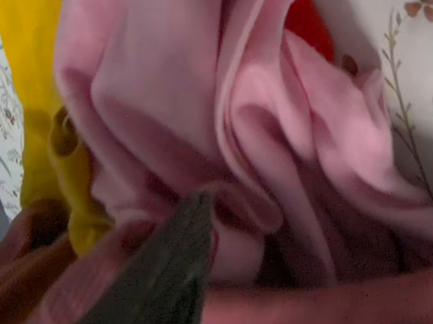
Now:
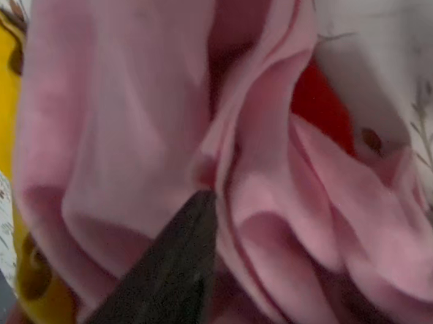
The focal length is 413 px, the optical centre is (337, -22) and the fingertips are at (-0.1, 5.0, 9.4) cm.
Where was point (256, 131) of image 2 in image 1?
[259, 35]
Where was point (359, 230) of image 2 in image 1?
[331, 124]
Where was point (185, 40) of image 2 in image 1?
out of view
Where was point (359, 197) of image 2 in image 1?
[334, 93]
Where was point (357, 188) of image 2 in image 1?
[333, 86]
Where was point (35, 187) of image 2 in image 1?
[71, 68]
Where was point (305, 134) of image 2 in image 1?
[295, 47]
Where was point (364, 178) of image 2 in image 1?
[338, 78]
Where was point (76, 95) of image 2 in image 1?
out of view
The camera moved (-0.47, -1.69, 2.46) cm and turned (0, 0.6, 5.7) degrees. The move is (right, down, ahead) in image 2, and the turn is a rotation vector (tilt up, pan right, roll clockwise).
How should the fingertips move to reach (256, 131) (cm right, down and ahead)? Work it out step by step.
In image 1: (259, 35)
Lens distortion: small
Without the rotation = (259, 35) rotated by (0, -0.6, -5.7) degrees = (261, 43)
Disparity in y = 43 - 131 = -88 px
Pixels from centre = 43 - (-22) = 65 px
Depth = (focal length * move down - pixels from centre * move ahead) / disparity = (413 * (-1.69) - 65 * 2.46) / (-88) = (-697.97 - 159.9) / (-88) = -857.87 / (-88) = 9.7 cm
Right of the camera ≈ -1.9 cm
Down from the camera ≈ 3.4 cm
Offset = (right, down, depth) - fingertips = (-1.9, 3.4, 9.7) - (-0.1, 5.0, 9.4) = (-1.8, -1.6, 0.3) cm
Between the fingers? maybe
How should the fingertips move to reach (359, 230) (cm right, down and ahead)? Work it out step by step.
In image 1: (331, 124)
Lens distortion: small
Without the rotation = (331, 124) rotated by (0, -0.6, -5.7) degrees = (341, 124)
Disparity in y = 124 - 230 = -106 px
Pixels from centre = 124 - (-22) = 146 px
Depth = (focal length * move down - pixels from centre * move ahead) / disparity = (413 * (-1.69) - 146 * 2.46) / (-106) = (-697.97 - 359.16) / (-106) = -1057.13 / (-106) = 10.0 cm
Right of the camera ≈ 0.6 cm
Down from the camera ≈ 5.7 cm
Offset = (right, down, depth) - fingertips = (0.6, 5.7, 10.0) - (-0.1, 5.0, 9.4) = (0.7, 0.7, 0.6) cm
Between the fingers? yes
